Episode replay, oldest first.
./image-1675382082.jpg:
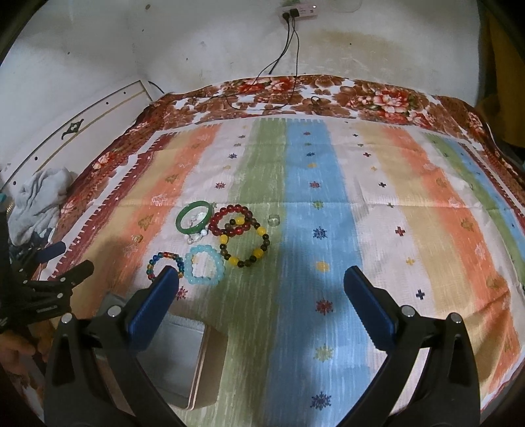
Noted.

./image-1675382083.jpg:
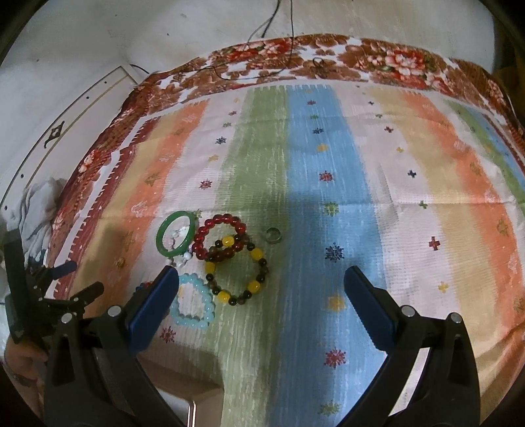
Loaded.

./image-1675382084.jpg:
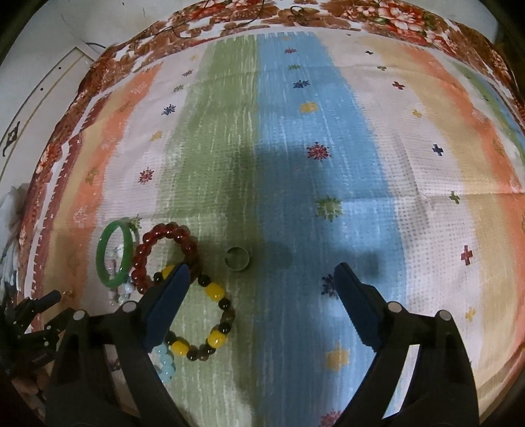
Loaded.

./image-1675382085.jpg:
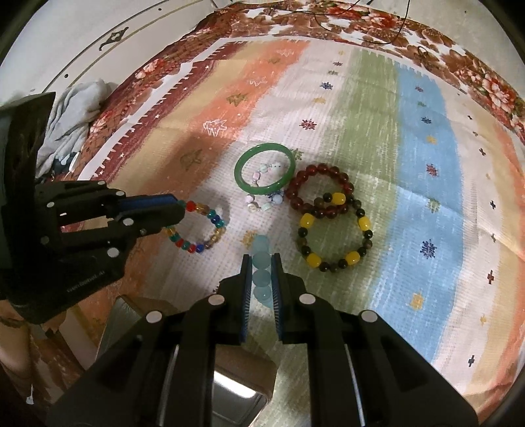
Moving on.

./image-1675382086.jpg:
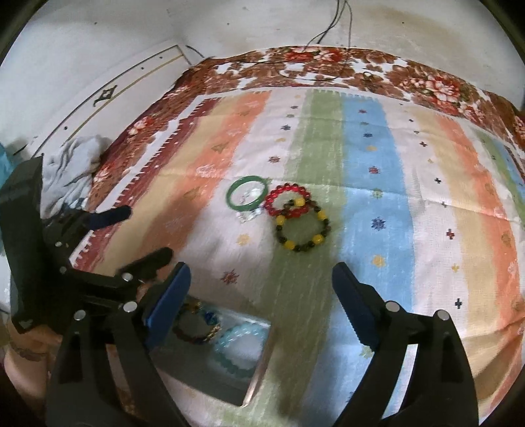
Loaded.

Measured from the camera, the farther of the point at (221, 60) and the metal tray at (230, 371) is the point at (221, 60).
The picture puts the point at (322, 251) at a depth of 25.8 cm.
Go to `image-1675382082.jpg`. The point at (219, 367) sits 16.5 cm from the camera.
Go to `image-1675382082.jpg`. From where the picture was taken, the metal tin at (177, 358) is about 12.8 cm away.
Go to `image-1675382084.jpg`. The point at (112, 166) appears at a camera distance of 22.8 cm.
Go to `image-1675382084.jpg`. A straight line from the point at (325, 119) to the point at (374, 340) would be 20.0 cm long.
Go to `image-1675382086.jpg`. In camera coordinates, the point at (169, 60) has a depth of 80.4 cm.
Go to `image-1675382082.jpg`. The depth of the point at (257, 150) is 49.5 cm.
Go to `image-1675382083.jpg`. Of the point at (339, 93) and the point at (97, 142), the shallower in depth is the point at (339, 93).
